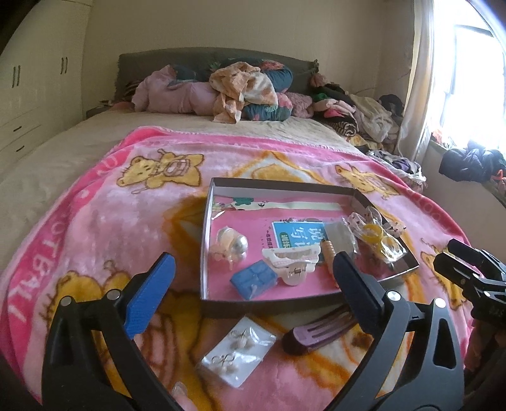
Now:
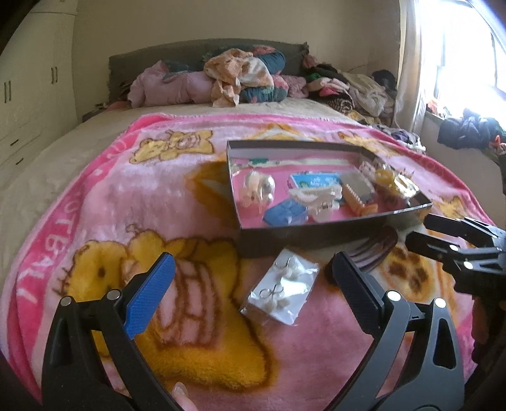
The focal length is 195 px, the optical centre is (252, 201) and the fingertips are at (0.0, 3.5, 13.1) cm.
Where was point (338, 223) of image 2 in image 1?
[304, 298]
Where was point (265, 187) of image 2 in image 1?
[237, 248]
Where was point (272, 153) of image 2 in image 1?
[258, 193]
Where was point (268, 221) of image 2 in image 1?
[234, 283]
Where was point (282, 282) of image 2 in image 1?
[234, 353]
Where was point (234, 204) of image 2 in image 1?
[200, 267]
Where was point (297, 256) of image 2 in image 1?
[255, 326]
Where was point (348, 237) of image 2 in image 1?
[317, 304]
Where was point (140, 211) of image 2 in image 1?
[118, 247]
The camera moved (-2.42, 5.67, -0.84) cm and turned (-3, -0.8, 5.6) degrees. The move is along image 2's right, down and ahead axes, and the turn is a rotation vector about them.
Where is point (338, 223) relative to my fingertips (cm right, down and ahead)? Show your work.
Match in image 1: (304, 298)
Lens distortion: too large to triangulate
Depth by eye ≈ 17.3 cm
Right of the camera ≈ 8.3 cm
Down from the camera ≈ 2.2 cm
From the fingertips = (right, down, depth) − fingertips = (8.3, 2.2, 17.3) − (0.0, 3.5, 13.1) = (8.3, -1.3, 4.2) cm
Would closing now pinch that exact spot? no
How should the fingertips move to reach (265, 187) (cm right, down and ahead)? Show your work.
Match in image 1: (237, 248)
Lens distortion: small
With the camera's turn undone = (237, 248) rotated by (3, 0.8, -5.6) degrees = (244, 238)
Shift in y = 238 − 187 = 51 px
Pixels from centre = 238 − 201 = 37 px
Depth = (focal length × move down − pixels from centre × move ahead) / shift = (195 × 5.67 − 37 × (-0.84)) / 51 = (1105.65 − (-31.08)) / 51 = 1136.73 / 51 = 22.3 cm
Right of the camera = (x − centre x) × depth / focal length = (265 − 252) × 22.3 / 195 = 1.5 cm
Down from the camera = (y − centre y) × depth / focal length = (187 − 201) × 22.3 / 195 = -1.6 cm
From the fingertips = (right, down, depth) − fingertips = (1.5, -1.6, 22.3) − (0.0, 3.5, 13.1) = (1.5, -5.1, 9.2) cm
Would closing now pinch that exact spot? no
